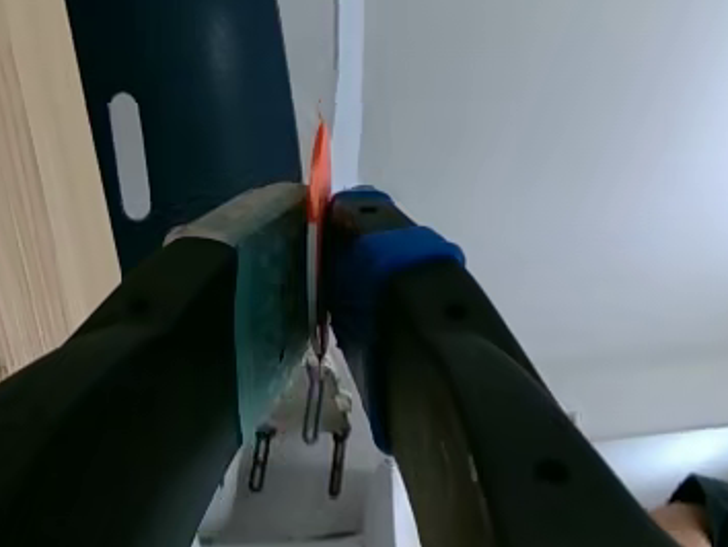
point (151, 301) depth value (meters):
0.09
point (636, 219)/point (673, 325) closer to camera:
point (636, 219)
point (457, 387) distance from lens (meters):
0.08
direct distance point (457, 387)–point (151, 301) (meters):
0.04
